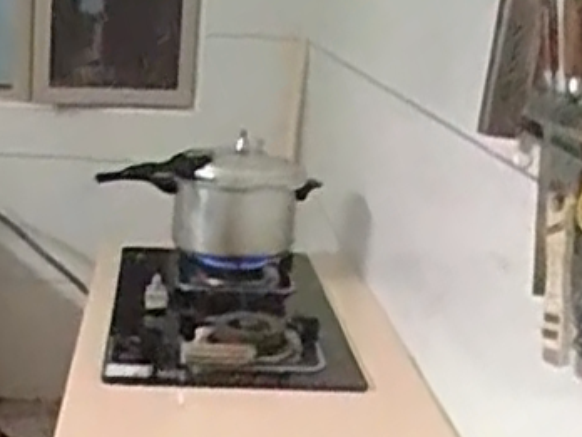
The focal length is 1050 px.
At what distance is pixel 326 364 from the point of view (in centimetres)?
163.6

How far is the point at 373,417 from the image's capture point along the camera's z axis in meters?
1.50

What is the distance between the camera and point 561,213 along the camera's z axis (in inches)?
39.93

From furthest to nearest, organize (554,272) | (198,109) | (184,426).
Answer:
1. (198,109)
2. (184,426)
3. (554,272)

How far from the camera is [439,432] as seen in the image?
145.0cm

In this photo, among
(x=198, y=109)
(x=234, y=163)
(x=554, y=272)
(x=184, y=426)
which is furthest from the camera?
(x=198, y=109)

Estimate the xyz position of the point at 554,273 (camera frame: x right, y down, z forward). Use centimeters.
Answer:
(25.6, 5.4, 103.1)

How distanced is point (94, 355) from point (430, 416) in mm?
524

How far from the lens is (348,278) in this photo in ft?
6.99

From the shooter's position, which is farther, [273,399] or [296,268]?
[296,268]

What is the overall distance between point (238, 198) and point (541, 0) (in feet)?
2.89

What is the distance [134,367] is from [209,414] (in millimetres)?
138

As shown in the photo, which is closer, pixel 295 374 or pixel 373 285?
pixel 295 374

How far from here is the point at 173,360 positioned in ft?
5.23

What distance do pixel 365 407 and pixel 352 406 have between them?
2.0 cm

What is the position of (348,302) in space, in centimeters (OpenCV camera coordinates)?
(11.1, 16.2, 203.9)

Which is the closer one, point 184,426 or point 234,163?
point 184,426

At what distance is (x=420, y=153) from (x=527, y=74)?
33.15 inches

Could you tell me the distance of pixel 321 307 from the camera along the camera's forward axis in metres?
1.76

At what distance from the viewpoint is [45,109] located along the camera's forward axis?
2843 millimetres

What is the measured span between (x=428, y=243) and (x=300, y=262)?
0.31 metres

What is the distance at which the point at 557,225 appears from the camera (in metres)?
1.02

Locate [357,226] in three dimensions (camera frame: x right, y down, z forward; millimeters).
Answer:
(135, 17, 2164)
